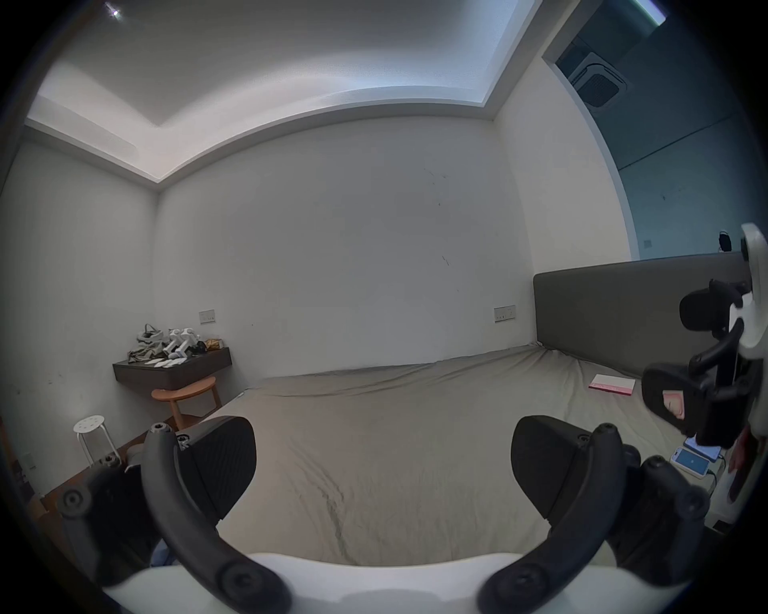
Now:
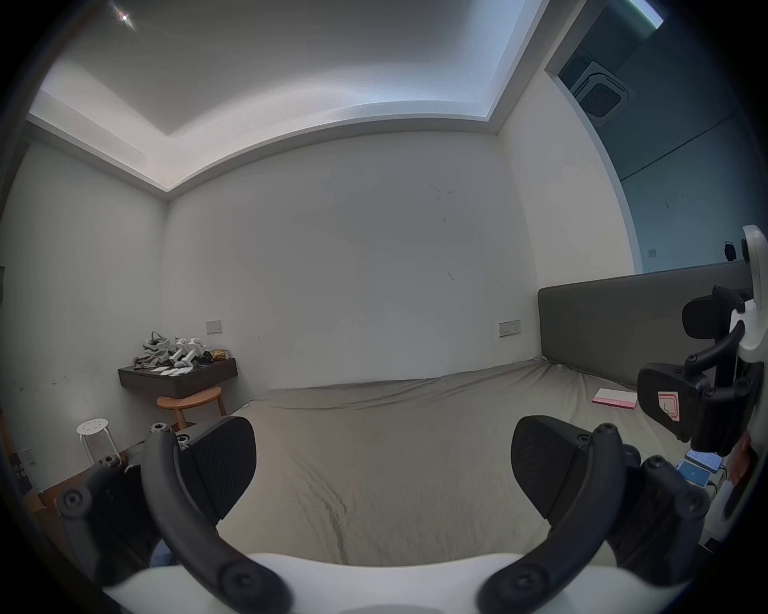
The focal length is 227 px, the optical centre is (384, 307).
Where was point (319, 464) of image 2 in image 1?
[315, 451]
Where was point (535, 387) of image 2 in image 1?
[531, 372]
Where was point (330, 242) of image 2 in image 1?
[323, 227]
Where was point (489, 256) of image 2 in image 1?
[484, 241]
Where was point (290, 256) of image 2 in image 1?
[283, 243]
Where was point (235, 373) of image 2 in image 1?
[229, 362]
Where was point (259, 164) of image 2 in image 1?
[251, 150]
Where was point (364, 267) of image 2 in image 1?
[358, 252]
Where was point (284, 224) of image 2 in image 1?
[277, 210]
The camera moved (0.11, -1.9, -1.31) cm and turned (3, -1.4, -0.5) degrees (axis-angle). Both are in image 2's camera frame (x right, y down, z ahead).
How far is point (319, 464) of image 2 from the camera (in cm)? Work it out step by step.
Same point in image 1: (315, 451)
Lens distortion: too large to triangulate
Estimated depth ≈ 62.7 cm
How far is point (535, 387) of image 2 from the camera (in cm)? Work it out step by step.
Same point in image 1: (531, 372)
Lens distortion: too large to triangulate
Estimated depth ≈ 95.8 cm
